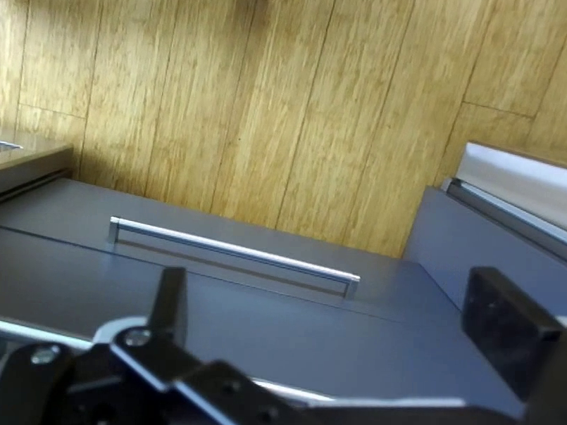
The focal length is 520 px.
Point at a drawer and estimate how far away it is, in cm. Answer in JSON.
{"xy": [67, 210], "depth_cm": 81.2}
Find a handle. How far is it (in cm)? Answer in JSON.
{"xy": [120, 224], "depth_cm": 68.6}
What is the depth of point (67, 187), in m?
0.95
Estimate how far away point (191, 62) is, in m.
0.97
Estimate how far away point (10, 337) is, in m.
0.39
